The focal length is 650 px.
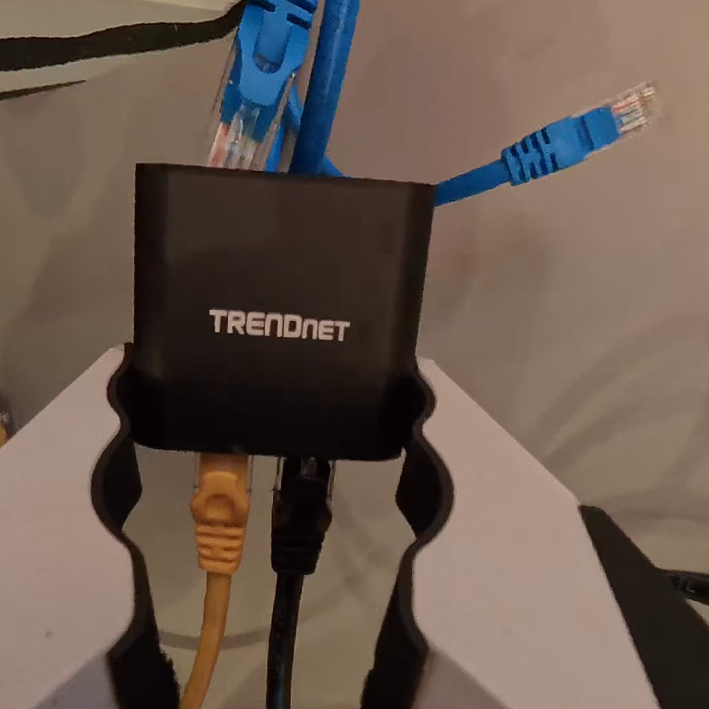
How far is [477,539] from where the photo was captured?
0.085 metres

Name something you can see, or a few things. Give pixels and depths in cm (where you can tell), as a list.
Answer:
- yellow cord [219,529]
- black switch [279,279]: 11.4 cm
- blue plug [263,54]: 11.4 cm
- black cord [296,521]

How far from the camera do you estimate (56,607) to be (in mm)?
67

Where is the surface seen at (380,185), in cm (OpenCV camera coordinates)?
(0.3, -2.8, 11.5)

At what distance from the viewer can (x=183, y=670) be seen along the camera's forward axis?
24.7 centimetres

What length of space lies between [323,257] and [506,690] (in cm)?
7.3

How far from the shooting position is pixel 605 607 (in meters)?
0.077

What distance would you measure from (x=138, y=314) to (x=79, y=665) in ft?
0.218

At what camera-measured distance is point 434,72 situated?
251 millimetres

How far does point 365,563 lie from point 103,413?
0.161m

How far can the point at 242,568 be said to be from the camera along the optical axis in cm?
24.9

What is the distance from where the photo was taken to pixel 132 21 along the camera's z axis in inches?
4.16

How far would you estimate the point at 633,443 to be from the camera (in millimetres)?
229

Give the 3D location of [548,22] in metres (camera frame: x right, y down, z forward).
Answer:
(0.063, -0.111, 0.245)
